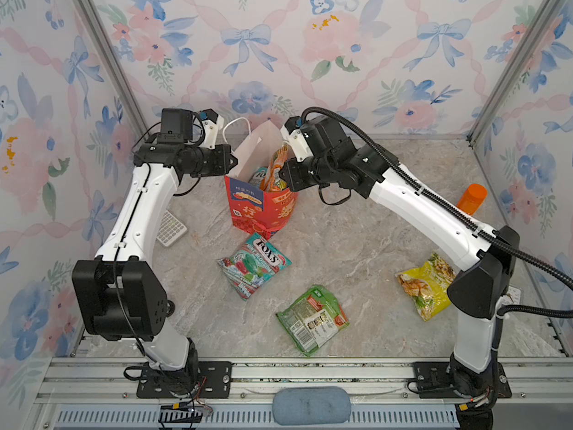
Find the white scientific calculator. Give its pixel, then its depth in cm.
(171, 228), 98.2 cm
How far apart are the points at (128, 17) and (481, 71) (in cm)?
104.7
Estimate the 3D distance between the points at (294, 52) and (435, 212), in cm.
69.9
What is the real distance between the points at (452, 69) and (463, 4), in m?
0.203
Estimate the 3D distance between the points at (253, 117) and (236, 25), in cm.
32.7
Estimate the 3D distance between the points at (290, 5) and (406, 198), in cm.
65.4
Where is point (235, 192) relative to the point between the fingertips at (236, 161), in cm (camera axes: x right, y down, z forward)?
0.0, 7.5, -1.2
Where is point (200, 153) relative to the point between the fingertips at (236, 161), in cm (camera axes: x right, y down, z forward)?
-5.2, -1.4, -13.2
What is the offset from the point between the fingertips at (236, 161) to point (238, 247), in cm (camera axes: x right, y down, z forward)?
-1.3, 23.5, 11.9
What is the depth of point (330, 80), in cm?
109.4
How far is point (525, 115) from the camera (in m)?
1.033
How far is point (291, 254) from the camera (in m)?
0.950
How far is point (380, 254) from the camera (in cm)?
95.2
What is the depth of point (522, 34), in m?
0.971
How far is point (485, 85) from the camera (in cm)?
110.4
